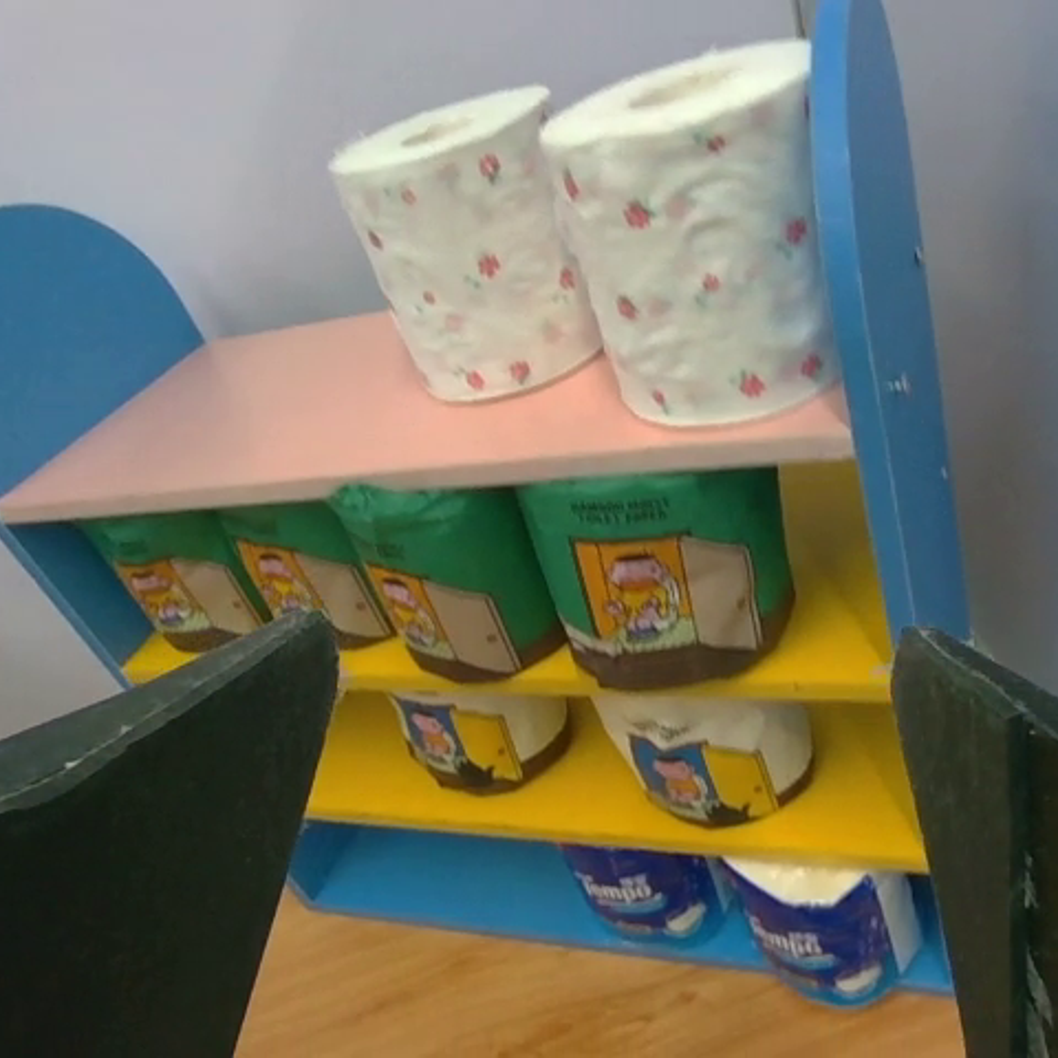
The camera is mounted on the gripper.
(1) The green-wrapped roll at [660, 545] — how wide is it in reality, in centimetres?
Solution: 10.5 cm
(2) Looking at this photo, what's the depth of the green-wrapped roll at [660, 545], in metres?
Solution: 0.395 m
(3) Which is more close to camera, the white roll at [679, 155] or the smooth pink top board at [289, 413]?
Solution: the white roll
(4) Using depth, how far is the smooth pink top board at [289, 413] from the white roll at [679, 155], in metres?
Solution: 0.295 m
